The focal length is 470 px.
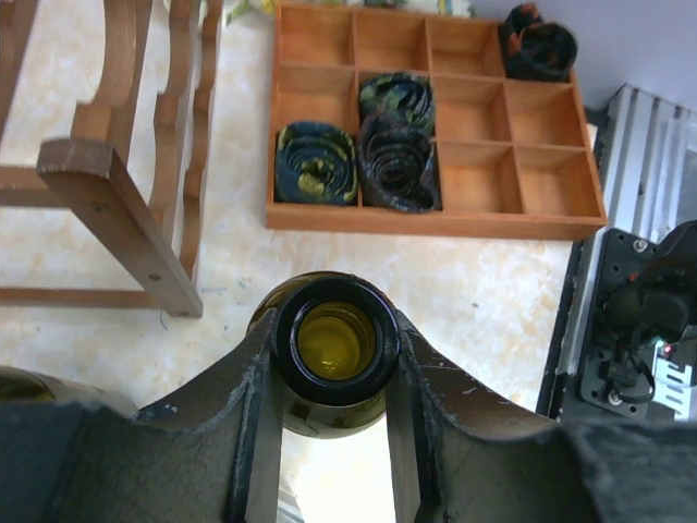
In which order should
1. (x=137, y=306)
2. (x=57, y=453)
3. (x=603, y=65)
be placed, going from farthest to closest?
1. (x=603, y=65)
2. (x=137, y=306)
3. (x=57, y=453)

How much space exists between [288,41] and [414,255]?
0.300 m

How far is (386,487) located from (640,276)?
0.288 meters

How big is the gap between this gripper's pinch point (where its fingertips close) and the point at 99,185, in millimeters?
125

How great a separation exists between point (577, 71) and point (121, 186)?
61.3cm

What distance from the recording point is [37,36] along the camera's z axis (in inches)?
20.24

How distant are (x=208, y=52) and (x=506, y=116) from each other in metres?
0.332

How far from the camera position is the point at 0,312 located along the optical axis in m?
0.413

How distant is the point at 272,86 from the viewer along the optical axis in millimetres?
480

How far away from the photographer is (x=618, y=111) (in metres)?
0.609

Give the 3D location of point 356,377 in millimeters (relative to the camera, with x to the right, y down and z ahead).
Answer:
(2, 27, 109)

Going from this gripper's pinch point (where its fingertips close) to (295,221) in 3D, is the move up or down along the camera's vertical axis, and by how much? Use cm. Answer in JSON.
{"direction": "up", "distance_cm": 5.8}

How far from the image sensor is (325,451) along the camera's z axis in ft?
1.369

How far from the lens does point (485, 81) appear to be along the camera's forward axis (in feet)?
1.727

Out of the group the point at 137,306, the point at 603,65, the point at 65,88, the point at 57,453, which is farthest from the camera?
the point at 603,65

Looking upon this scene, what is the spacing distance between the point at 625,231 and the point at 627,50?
9.13 inches

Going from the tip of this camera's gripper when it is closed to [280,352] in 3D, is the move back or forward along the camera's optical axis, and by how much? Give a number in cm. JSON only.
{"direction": "back", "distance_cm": 4.2}

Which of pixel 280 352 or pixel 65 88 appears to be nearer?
pixel 280 352

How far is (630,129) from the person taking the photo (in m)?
0.596

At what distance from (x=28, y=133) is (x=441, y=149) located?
1.413 feet

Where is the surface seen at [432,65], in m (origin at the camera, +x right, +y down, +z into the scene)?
(0.102, -0.237, 0.571)

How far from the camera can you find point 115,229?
0.791 feet

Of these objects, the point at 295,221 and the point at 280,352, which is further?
the point at 295,221

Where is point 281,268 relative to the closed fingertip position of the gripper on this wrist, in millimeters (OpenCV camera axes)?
(-63, -12, 318)

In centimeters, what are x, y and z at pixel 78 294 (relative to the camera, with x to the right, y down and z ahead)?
(-22.7, 2.8, 38.8)

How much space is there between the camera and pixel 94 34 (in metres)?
0.528
